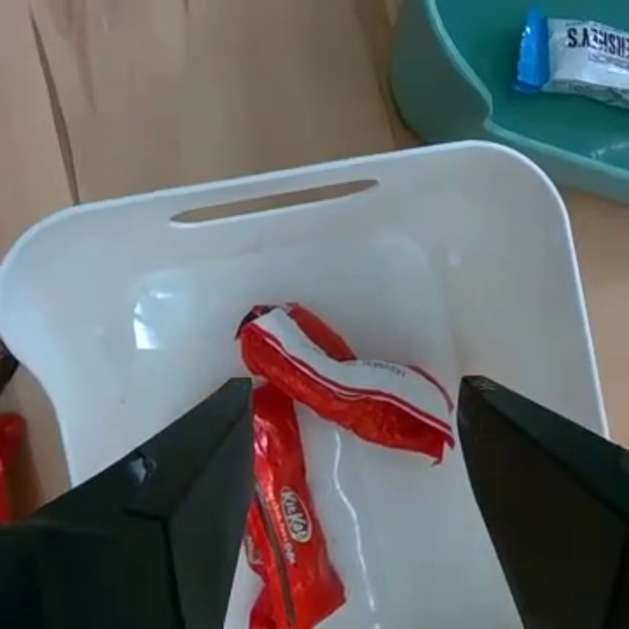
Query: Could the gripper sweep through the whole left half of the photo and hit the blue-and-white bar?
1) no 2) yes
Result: 1) no
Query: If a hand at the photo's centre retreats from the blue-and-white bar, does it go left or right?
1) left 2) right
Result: 1) left
